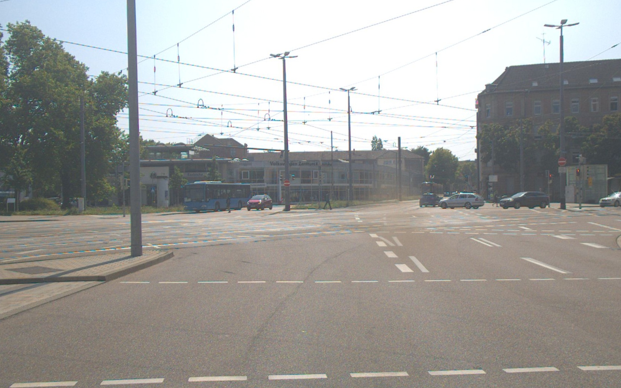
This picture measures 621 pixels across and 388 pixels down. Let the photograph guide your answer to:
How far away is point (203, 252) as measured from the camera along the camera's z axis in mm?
16434

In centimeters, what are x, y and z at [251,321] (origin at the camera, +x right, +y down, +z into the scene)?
(-72, 148, 737)

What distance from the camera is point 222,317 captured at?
7646 millimetres

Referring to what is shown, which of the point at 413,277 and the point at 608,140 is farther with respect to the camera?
the point at 608,140

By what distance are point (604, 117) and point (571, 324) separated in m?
78.1

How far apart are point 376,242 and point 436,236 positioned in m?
3.46

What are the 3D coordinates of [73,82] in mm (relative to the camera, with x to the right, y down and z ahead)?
(-30053, -13487, 77229)

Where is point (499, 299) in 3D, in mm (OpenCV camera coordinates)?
(2852, 1515, 8954)

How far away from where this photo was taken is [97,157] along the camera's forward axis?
71827 mm

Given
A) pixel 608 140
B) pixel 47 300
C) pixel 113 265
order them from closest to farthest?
pixel 47 300
pixel 113 265
pixel 608 140

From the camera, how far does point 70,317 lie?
25.1 feet

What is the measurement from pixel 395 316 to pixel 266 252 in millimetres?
9021

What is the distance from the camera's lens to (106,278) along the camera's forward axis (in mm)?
10749

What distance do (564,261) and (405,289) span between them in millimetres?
6151

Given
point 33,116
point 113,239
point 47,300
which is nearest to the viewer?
point 47,300

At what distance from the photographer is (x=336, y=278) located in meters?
11.5

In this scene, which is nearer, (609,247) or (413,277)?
(413,277)

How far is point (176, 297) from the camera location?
30.2 feet

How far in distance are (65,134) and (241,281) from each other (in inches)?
2321

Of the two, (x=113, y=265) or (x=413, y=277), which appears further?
(x=113, y=265)

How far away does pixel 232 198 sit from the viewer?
67.0 metres

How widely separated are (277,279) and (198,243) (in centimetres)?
838

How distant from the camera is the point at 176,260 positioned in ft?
47.1
